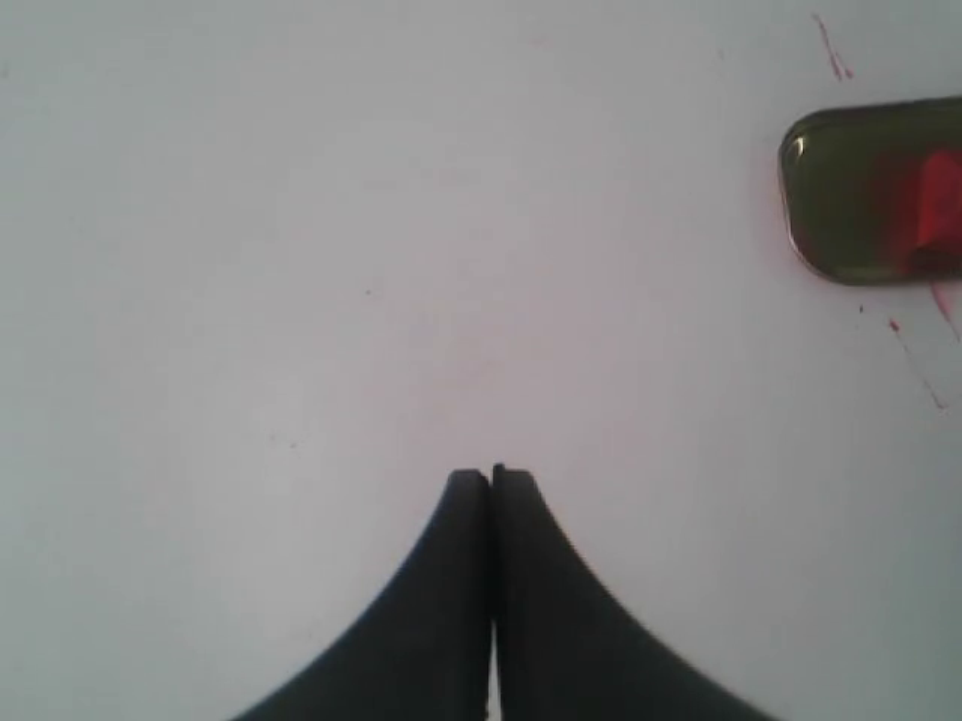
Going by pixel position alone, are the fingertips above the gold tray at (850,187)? no
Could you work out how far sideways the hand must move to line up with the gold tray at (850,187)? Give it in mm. 166 millimetres right
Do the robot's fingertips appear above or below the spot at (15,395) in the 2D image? below
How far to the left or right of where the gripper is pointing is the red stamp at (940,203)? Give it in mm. 204 millimetres right
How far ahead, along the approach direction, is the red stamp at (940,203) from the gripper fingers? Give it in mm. 231 millimetres
